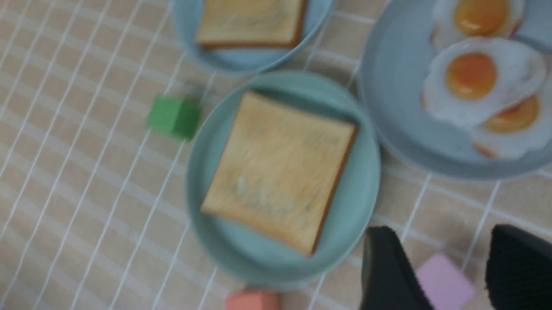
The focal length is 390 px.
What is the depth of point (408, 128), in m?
0.330
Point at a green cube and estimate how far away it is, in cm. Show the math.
Pixel: (175, 113)
Opposite edges: (169, 135), (178, 98)
Span in the image = √((178 − 169)² + (135 − 98)²) = 38 px
Actual span ≈ 3.8 cm
Depth = focal length × actual span / span in the image = 390 × 3.8 / 38 = 39.0 cm
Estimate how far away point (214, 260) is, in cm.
35.7
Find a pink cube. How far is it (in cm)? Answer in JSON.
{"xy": [449, 289], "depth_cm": 26.9}
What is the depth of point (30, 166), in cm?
48.7
